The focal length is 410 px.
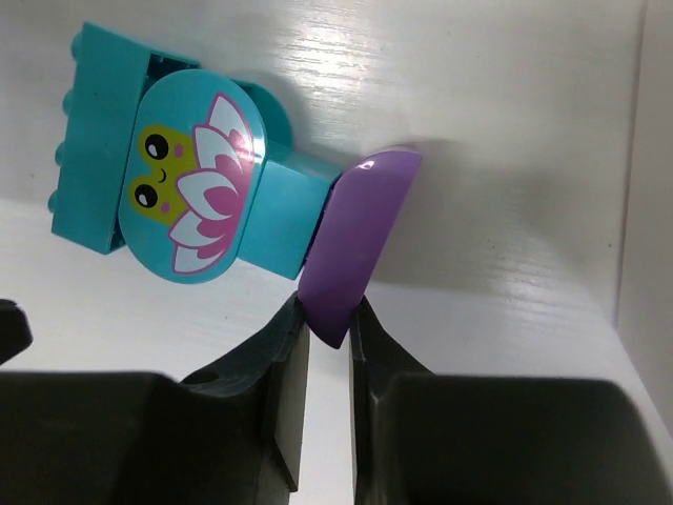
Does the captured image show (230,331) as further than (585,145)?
Yes

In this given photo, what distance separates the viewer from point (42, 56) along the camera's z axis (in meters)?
0.143

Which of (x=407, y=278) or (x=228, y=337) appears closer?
(x=407, y=278)

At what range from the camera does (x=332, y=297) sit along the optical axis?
0.409 feet

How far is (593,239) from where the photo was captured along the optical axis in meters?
0.144

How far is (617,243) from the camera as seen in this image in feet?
0.470

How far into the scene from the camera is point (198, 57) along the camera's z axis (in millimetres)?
136

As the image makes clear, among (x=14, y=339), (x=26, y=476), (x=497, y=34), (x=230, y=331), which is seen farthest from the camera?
(x=230, y=331)

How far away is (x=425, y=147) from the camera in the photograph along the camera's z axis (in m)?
0.139

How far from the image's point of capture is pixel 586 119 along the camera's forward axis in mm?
129

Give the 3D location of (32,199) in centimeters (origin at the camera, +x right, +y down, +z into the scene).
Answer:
(-12.8, -2.0, 16.7)

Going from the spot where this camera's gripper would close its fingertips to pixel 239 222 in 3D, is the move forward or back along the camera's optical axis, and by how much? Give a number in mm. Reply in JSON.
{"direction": "back", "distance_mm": 30}

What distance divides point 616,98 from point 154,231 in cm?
14.7

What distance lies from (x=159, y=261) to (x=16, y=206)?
0.305 feet

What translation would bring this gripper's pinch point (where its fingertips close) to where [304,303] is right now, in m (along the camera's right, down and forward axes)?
(-0.007, -0.002, -0.021)

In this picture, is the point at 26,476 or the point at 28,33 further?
the point at 28,33

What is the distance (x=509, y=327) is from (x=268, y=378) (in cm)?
11.8

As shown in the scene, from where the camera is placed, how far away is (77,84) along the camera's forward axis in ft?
0.370

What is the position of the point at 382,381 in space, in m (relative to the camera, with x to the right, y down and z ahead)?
(0.006, 0.023, 0.072)

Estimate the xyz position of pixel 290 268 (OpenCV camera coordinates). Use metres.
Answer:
(-0.017, 0.006, 0.124)

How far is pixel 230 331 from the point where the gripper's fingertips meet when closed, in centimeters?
5.8

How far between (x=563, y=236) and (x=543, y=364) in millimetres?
56

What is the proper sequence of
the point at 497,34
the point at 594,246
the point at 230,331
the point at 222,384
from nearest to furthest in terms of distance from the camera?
the point at 222,384 → the point at 497,34 → the point at 594,246 → the point at 230,331

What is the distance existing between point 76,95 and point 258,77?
0.053 meters

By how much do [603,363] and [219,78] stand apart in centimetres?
17.3

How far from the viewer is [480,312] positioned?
0.530ft

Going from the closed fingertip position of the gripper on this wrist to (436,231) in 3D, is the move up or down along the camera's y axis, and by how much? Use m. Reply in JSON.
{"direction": "up", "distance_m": 0.025}
